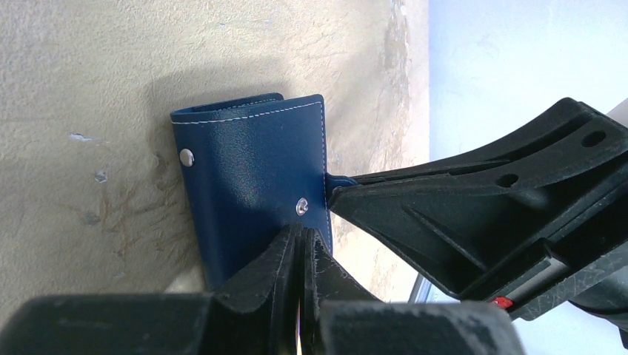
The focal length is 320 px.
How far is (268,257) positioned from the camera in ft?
0.323

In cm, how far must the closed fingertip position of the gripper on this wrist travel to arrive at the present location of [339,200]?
2.9

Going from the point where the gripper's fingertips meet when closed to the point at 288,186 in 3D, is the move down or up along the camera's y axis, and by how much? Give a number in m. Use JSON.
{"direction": "up", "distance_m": 0.021}

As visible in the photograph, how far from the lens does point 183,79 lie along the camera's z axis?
124 millimetres

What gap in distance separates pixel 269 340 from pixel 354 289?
0.029 meters

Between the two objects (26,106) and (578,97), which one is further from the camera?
(578,97)

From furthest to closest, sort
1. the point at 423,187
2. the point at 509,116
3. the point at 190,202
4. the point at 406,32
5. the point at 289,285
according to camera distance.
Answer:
the point at 509,116 → the point at 406,32 → the point at 423,187 → the point at 190,202 → the point at 289,285

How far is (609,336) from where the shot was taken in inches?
22.74

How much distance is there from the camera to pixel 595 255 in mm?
124

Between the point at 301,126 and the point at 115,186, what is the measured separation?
7.8 centimetres

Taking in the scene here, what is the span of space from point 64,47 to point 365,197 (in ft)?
0.423

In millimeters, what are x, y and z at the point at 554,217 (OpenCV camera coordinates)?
(97, 16, 130)

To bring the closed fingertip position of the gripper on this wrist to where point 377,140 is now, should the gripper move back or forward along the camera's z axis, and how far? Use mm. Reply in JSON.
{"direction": "forward", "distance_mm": 166}

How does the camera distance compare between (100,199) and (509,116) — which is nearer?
(100,199)

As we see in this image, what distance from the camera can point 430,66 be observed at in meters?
0.495

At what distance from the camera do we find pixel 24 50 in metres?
0.083

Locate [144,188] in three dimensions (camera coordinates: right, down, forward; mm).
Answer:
(-64, 4, 116)

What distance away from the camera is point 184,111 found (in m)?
0.118

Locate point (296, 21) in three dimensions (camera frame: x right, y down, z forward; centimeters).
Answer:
(-1.2, -9.0, 18.3)

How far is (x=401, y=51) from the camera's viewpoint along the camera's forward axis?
34.6cm

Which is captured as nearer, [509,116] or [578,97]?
[578,97]

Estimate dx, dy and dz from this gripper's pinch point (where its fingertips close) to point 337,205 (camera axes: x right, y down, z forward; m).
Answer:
(0.017, -0.011, 0.020)

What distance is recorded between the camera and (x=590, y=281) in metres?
0.127

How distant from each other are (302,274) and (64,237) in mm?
73

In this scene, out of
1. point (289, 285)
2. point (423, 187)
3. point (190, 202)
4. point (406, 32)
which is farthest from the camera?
point (406, 32)

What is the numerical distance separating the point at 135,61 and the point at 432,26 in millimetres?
464

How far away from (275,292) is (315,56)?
16.6cm
